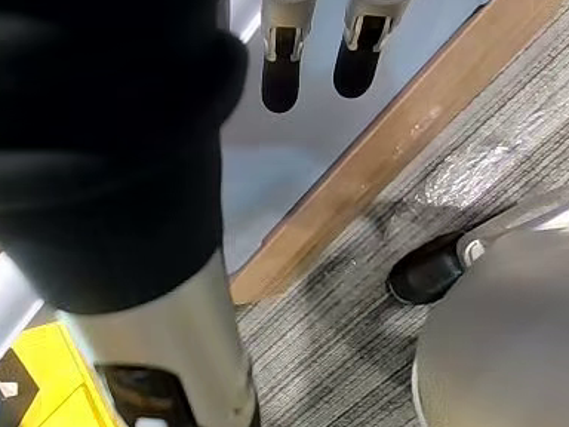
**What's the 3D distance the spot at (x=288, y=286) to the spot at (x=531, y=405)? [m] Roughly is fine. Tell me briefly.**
Somewhere around 0.51 meters.

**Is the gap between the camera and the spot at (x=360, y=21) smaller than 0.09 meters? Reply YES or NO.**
NO

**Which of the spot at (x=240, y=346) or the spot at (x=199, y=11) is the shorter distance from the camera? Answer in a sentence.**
The spot at (x=199, y=11) sits closer.

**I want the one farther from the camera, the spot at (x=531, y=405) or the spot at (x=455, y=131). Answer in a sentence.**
I think the spot at (x=455, y=131).

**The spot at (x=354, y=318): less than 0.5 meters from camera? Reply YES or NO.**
NO

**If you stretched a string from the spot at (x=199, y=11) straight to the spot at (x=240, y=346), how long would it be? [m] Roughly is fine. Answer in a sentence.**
It comes to 0.07 meters.

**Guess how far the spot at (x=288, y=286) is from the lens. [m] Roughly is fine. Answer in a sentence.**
The spot at (x=288, y=286) sits about 0.63 meters away.

